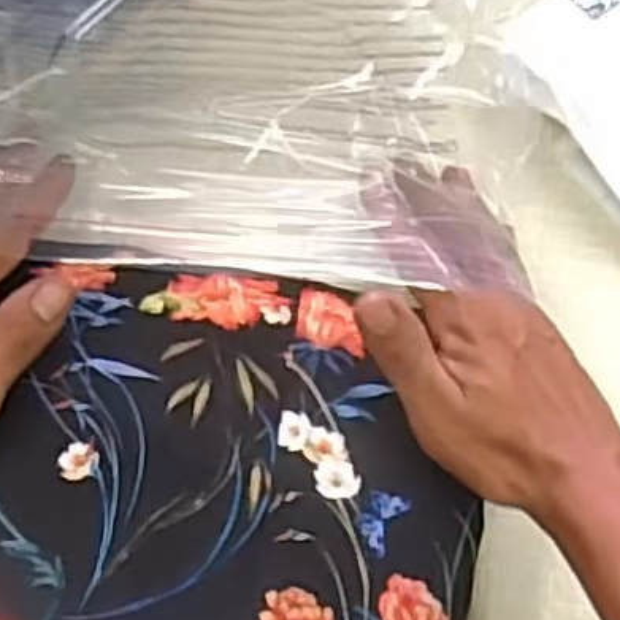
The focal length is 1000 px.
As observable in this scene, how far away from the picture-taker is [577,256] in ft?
1.67

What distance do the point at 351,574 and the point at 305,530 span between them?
2.5 centimetres

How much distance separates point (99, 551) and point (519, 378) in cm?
17.8

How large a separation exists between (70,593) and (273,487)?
3.48 inches

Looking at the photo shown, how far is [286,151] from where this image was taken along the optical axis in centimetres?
48.2

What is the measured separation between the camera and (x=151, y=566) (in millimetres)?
384

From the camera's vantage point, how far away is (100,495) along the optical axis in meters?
0.38

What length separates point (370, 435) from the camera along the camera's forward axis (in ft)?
1.34

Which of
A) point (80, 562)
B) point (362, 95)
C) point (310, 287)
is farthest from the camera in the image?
point (362, 95)

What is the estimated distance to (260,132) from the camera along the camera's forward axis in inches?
18.73

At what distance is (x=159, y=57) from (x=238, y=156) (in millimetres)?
62

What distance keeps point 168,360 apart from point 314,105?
150mm

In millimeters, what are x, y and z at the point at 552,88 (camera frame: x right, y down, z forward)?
(116, -107, 489)

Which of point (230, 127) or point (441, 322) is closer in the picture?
point (441, 322)

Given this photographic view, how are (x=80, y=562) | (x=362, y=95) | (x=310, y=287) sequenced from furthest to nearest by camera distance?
(x=362, y=95), (x=310, y=287), (x=80, y=562)

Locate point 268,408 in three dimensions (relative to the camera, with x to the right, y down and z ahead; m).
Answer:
(-0.017, 0.040, 0.405)

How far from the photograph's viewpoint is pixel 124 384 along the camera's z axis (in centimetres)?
39.5

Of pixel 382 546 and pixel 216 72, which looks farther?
pixel 216 72

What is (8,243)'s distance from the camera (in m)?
0.40

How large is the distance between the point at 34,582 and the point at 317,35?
0.27 metres

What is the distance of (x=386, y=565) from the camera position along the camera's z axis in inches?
15.53

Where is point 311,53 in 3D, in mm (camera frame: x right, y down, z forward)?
(0, -118, 464)

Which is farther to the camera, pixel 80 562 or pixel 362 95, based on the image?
pixel 362 95
